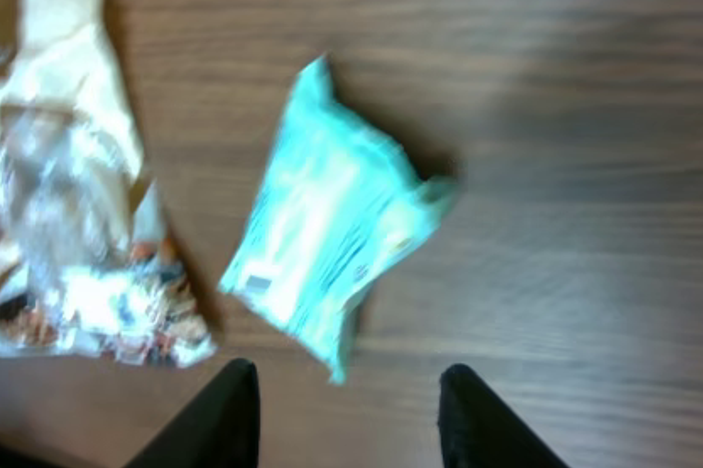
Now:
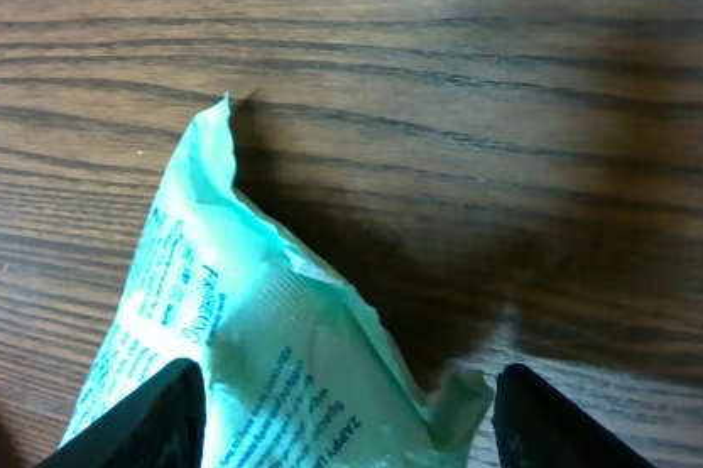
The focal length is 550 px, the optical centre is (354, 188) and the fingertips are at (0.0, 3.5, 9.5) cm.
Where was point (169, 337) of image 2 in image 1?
[298, 181]
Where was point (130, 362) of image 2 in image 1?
[278, 197]
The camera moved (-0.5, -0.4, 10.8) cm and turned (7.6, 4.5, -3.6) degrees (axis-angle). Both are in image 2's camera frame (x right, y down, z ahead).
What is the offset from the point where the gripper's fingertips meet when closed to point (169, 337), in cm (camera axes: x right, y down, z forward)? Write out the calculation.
Same point in image 1: (298, 181)
Lens distortion: small
Corrected for the turn = (298, 181) rotated by (-7.6, -4.5, 3.6) degrees = (252, 250)
Disparity in y = 250 − 337 = -87 px
Pixels from centre = 250 − 188 = 62 px
Depth = (focal length × move down − pixels from centre × move ahead) ÷ disparity = (550 × (-0.4) − 62 × 10.8) ÷ (-87) = (-220 − 669.6) ÷ (-87) = -889.6 ÷ (-87) = 10.2 cm
Right of the camera = (x − centre x) × depth ÷ focal length = (169 − 354) × 10.2 ÷ 550 = -3.4 cm
Down from the camera = (y − centre y) × depth ÷ focal length = (337 − 188) × 10.2 ÷ 550 = 2.8 cm
Offset = (right, down, depth) − fingertips = (-3.4, 2.8, 10.2) − (0.0, 3.5, 9.5) = (-3.4, -0.7, 0.7) cm
Would closing now pinch that exact spot? maybe
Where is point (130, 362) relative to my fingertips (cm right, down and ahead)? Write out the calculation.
Same point in image 1: (278, 197)
Lens distortion: small
Corrected for the turn = (278, 197) rotated by (-7.6, -4.5, 3.6) degrees = (230, 265)
Disparity in x = 230 − 130 = 100 px
Pixels from centre = 230 − 354 = -124 px
Depth = (focal length × move right − pixels from centre × move ahead) ÷ disparity = (550 × (-0.5) − (-124) × 10.8) ÷ 100 = (-275 − (-1339.2)) ÷ 100 = 1064.2 ÷ 100 = 10.6 cm
Right of the camera = (x − centre x) × depth ÷ focal length = (130 − 354) × 10.6 ÷ 550 = -4.3 cm
Down from the camera = (y − centre y) × depth ÷ focal length = (362 − 188) × 10.6 ÷ 550 = 3.4 cm
Offset = (right, down, depth) − fingertips = (-4.3, 3.4, 10.6) − (0.0, 3.5, 9.5) = (-4.3, -0.1, 1.1) cm
Would closing now pinch that exact spot? maybe
